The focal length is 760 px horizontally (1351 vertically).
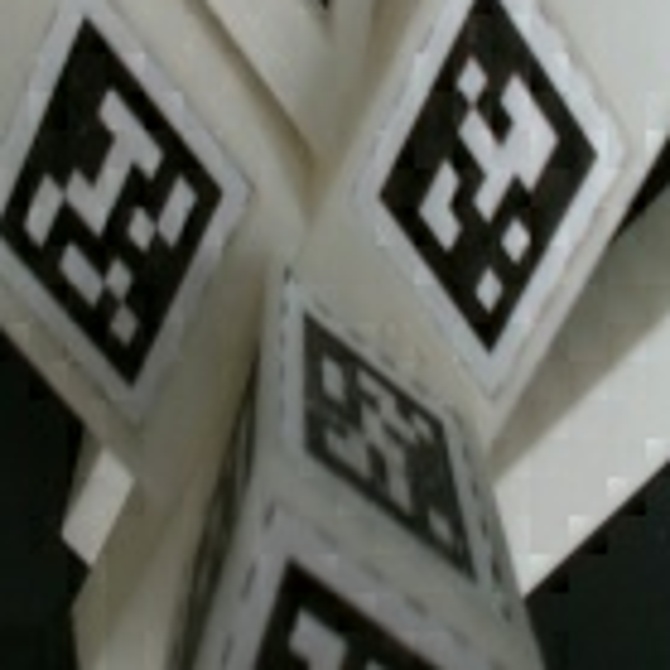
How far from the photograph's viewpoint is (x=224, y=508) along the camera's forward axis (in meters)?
0.085

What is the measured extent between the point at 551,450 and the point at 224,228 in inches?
4.43

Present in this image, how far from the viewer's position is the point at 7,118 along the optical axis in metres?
0.090

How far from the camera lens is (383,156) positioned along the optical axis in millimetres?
94

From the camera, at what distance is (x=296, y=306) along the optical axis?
0.301ft

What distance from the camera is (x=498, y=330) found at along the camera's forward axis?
0.328 ft

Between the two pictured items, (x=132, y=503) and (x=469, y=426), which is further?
(x=132, y=503)

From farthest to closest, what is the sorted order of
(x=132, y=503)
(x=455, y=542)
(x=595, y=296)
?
(x=595, y=296) > (x=132, y=503) > (x=455, y=542)

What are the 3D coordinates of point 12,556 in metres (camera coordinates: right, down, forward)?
(-0.092, 0.035, 0.220)

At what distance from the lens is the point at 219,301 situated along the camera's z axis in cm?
9.8

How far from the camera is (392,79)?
0.092m

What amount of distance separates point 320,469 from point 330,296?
2.6cm

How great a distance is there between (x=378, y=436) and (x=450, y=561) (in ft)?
0.039

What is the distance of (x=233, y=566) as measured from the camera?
71mm

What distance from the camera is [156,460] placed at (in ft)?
0.335

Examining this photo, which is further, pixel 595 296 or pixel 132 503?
pixel 595 296

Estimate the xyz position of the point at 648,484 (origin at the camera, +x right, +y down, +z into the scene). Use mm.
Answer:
(92, 25, 223)

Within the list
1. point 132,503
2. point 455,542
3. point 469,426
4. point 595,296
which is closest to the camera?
point 455,542

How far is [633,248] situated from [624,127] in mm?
107

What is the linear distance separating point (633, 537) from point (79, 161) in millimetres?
186

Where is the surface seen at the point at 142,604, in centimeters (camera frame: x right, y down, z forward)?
(-2.6, 2.1, 10.5)

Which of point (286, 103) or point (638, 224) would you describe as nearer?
point (286, 103)
